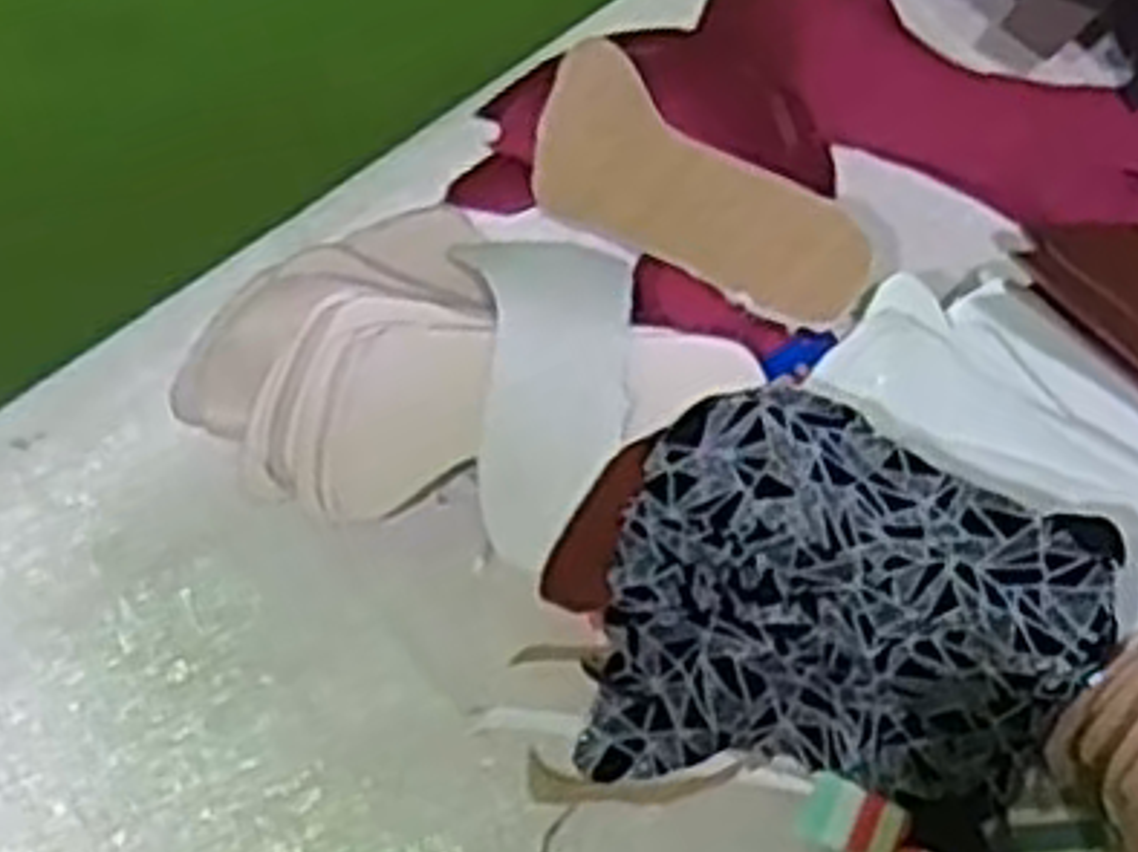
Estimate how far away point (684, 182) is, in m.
0.693
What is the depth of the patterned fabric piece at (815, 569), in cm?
59.3
